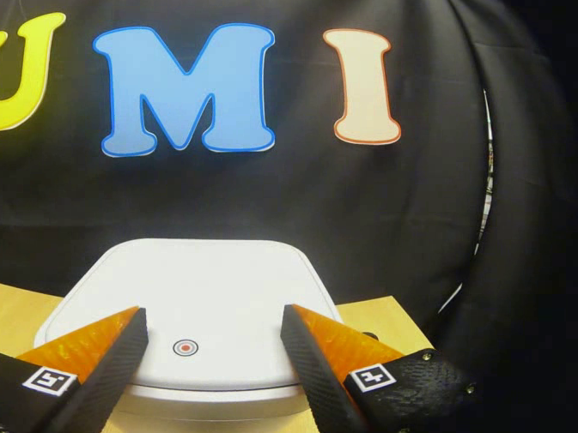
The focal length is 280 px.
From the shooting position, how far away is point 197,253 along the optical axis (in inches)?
10.27

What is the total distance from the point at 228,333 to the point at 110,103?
0.473 m

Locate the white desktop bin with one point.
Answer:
[196, 405]

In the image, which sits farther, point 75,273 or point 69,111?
point 75,273

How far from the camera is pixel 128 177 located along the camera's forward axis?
43.5cm

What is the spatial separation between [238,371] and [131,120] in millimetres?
472

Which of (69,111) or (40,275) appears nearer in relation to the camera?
(69,111)

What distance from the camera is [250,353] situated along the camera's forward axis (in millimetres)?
141

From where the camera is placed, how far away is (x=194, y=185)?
481mm

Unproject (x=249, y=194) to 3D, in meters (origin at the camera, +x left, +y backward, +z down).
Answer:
(0.075, -0.520, -0.048)

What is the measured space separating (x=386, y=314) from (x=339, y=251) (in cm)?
20.9

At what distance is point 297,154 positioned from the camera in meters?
0.522

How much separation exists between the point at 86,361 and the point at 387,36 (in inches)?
29.91

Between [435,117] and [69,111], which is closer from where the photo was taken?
[69,111]

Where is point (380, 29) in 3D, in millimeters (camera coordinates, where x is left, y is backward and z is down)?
(-257, -480, -478)

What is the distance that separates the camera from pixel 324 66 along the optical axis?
0.478m

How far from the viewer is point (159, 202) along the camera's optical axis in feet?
1.543

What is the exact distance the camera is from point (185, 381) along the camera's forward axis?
0.366ft
